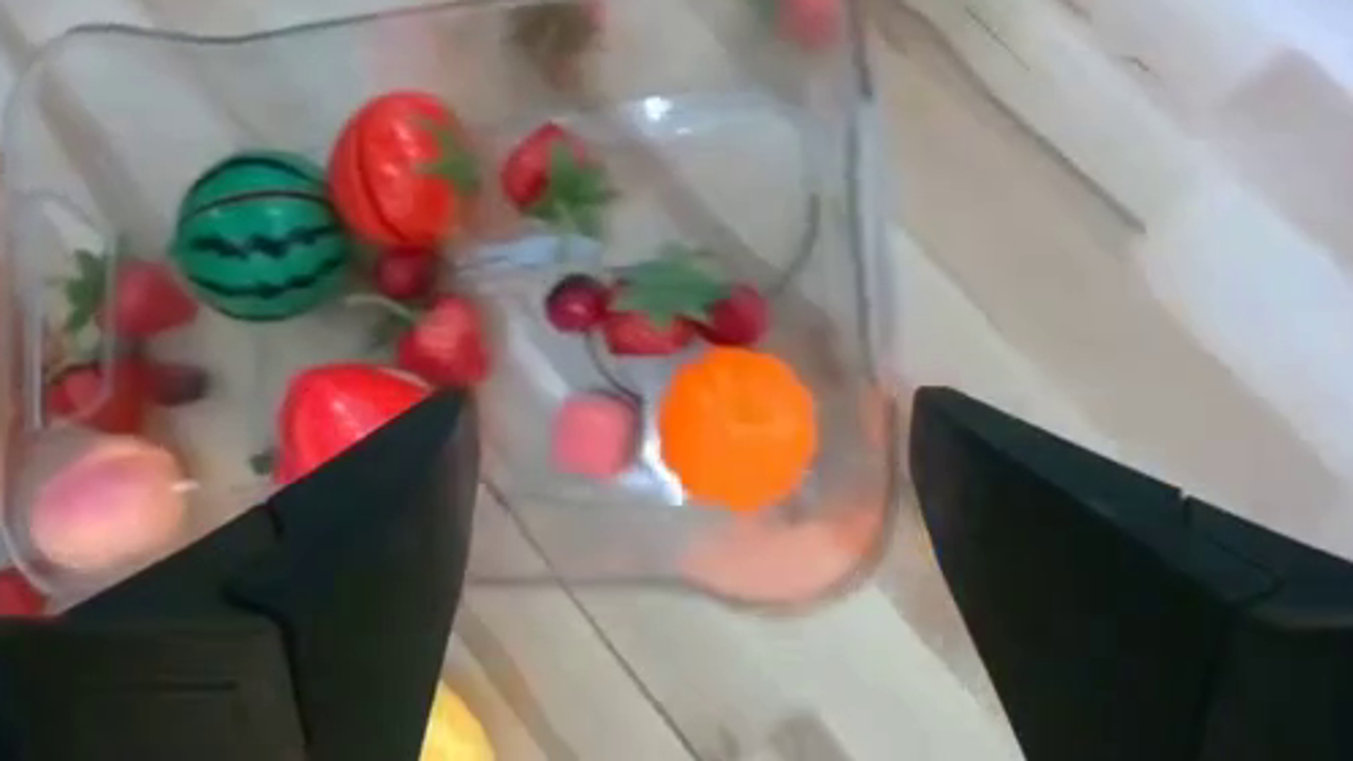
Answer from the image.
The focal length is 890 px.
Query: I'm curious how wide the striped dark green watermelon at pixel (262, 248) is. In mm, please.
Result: ~55 mm
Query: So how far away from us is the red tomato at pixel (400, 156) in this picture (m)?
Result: ~0.295 m
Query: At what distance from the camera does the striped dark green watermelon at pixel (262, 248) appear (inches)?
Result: ~11.8 in
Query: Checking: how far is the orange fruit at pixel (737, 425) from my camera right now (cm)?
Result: ~27.5 cm
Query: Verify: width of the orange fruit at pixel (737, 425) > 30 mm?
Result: yes
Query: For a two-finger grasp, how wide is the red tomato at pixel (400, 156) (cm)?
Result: ~4.9 cm
